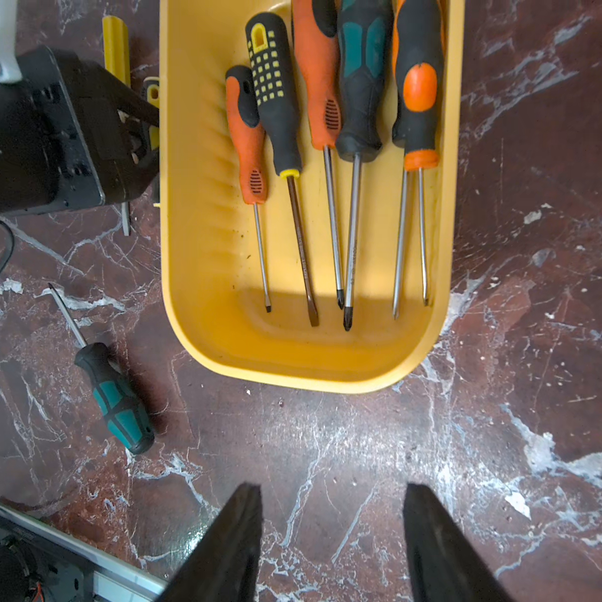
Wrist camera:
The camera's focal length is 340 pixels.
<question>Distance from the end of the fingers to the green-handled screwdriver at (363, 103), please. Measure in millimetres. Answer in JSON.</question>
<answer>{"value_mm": 190}</answer>
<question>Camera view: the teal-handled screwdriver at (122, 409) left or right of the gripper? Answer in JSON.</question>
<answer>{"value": "left"}</answer>
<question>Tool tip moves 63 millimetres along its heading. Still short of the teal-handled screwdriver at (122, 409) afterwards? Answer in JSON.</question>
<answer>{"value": true}</answer>
